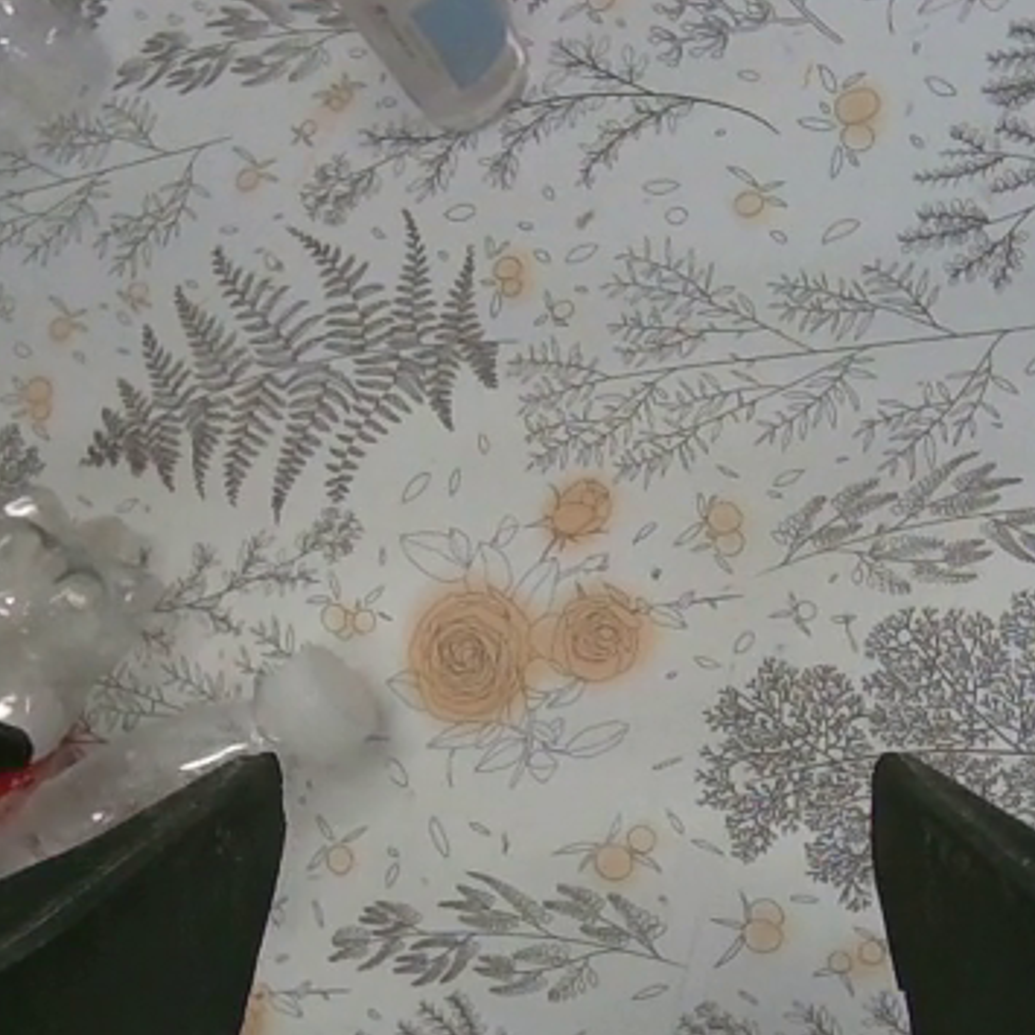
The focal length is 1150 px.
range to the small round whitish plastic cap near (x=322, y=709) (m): 0.36
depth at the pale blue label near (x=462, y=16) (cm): 33
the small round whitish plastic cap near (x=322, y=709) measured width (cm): 3
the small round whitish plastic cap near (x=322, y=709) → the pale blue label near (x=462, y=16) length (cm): 21
